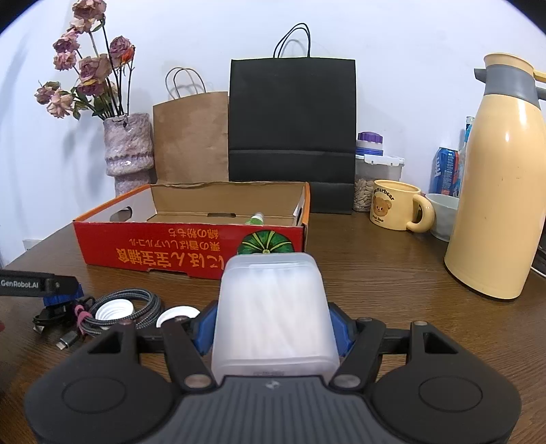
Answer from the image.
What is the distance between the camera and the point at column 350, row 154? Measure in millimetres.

465 millimetres.

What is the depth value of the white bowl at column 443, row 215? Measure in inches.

14.4 inches.

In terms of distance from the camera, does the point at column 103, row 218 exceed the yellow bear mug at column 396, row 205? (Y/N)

N.

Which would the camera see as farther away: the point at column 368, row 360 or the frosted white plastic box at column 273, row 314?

The frosted white plastic box at column 273, row 314.

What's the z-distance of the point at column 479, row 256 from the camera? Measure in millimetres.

237 millimetres.

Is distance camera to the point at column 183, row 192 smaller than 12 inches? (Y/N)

N.

